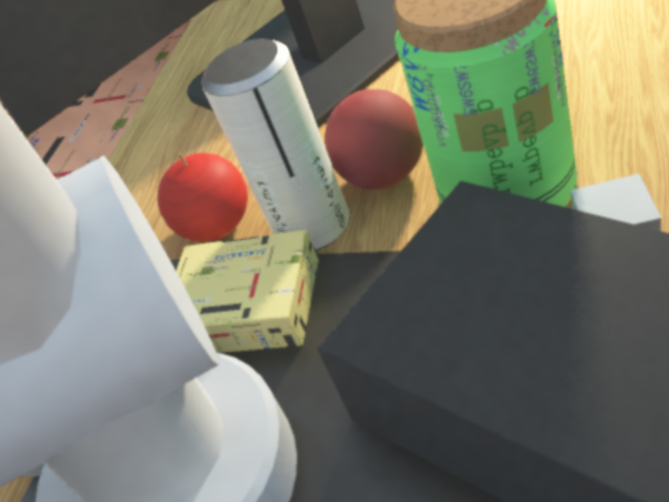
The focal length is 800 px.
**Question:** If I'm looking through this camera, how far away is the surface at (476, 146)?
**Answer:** roughly 438 millimeters

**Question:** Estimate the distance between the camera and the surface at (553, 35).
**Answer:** roughly 415 millimeters

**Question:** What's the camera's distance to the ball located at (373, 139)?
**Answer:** roughly 506 millimeters

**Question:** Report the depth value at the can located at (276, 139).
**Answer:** roughly 462 millimeters

